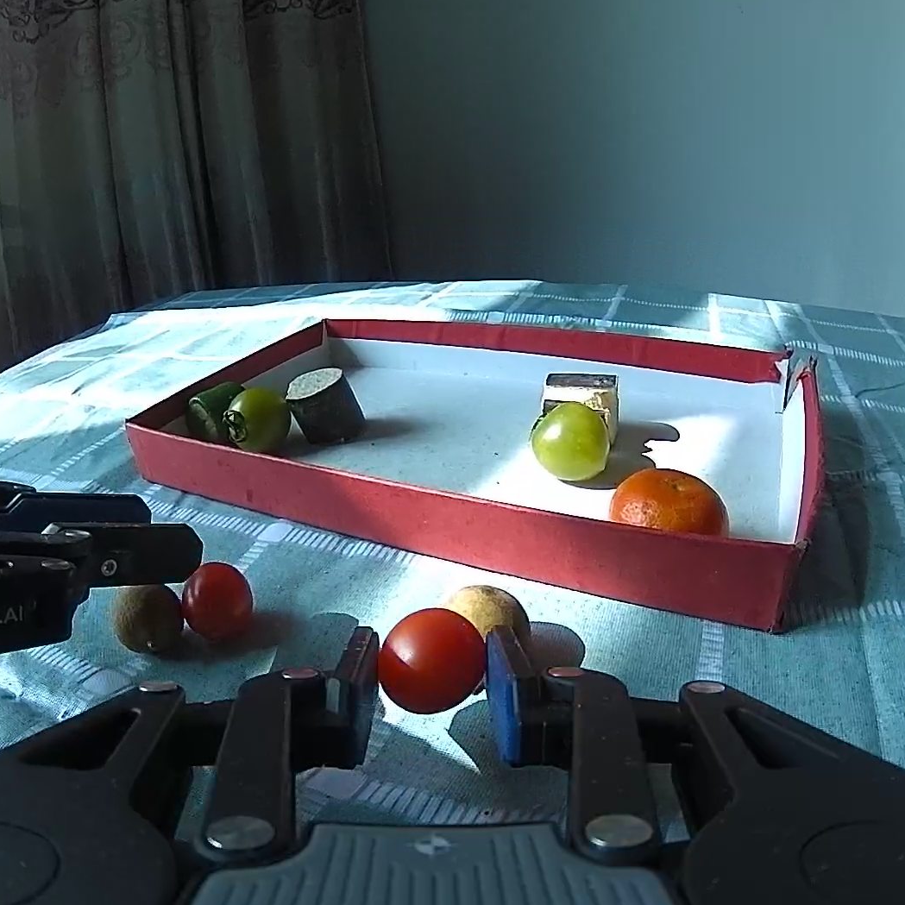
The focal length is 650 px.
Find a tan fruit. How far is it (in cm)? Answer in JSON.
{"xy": [147, 616], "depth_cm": 19.9}
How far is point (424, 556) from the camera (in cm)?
24.8
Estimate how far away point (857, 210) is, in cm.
79.9
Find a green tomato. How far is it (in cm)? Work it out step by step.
Pixel: (568, 441)
Edge pixels: (544, 414), (602, 471)
Apparent size = √((602 − 544)² + (471 − 414)²) = 81 px
Actual size ≈ 3.5 cm
Depth = focal length × actual size / apparent size = 650 × 3.5 / 81 = 28.1 cm
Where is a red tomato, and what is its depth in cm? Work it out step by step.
Pixel: (435, 651)
Edge pixels: (392, 700), (469, 622)
Apparent size = √((469 − 392)² + (700 − 622)²) = 110 px
Actual size ≈ 2.4 cm
Depth = focal length × actual size / apparent size = 650 × 2.4 / 110 = 14.2 cm
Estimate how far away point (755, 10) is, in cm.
73.3
